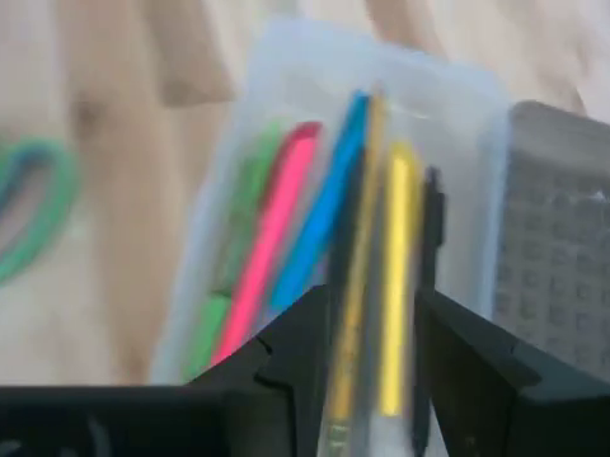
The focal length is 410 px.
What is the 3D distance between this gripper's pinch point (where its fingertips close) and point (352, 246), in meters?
0.092

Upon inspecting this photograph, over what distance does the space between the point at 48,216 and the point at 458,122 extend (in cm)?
21.3

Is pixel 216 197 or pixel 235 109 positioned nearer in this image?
pixel 216 197

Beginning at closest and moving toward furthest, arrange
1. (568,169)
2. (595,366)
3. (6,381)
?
(6,381) < (595,366) < (568,169)

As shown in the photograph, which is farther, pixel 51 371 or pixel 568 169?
pixel 568 169

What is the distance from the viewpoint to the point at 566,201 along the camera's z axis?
0.779 feet

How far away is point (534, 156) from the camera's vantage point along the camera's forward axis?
240 millimetres

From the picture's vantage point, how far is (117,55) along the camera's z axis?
0.747ft

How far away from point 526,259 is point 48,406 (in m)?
0.237

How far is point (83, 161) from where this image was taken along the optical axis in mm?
210

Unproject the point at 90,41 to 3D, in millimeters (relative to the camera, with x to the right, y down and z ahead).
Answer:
(-114, -100, 228)

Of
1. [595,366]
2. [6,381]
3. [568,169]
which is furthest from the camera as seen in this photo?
[568,169]

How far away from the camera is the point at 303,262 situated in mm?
196

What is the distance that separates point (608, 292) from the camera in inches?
8.88

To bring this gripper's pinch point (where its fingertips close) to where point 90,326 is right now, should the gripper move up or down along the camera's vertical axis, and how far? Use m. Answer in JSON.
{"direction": "down", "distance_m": 0.025}

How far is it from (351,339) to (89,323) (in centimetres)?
11.8

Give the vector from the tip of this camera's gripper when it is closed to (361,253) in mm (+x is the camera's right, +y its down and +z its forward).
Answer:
(9, -7, 92)

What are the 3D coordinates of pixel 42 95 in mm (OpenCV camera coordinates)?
(-131, -67, 216)

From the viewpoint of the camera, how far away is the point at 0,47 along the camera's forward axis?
220 mm

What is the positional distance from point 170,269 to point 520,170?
0.203 meters

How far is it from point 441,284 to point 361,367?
2.27 inches

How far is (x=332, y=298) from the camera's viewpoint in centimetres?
19.3

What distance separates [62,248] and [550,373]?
204mm

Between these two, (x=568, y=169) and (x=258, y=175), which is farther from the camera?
(x=568, y=169)

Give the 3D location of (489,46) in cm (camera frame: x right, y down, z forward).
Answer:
(12.4, -12.2, 26.7)

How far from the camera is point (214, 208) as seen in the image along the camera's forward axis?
0.630 feet

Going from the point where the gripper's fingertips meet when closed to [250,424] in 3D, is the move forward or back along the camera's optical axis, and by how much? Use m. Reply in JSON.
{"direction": "back", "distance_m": 0.066}
